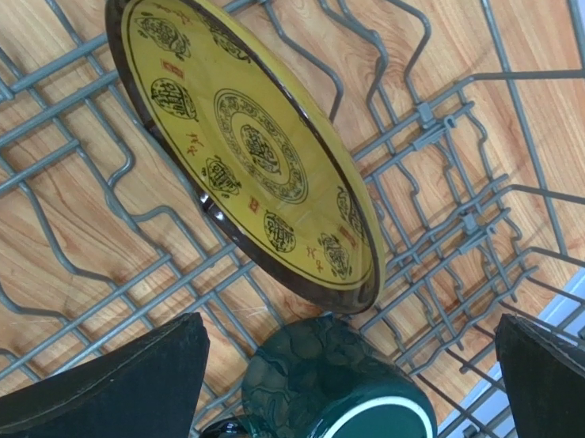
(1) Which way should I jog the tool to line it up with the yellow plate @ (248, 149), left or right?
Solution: My answer: left.
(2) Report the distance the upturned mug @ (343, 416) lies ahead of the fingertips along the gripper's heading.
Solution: Looks like 1.5 cm.
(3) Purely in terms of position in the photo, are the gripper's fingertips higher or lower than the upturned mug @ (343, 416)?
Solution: In the photo, the gripper's fingertips appear higher than the upturned mug @ (343, 416).
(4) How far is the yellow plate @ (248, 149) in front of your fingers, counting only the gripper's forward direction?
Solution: The yellow plate @ (248, 149): 9.5 cm.
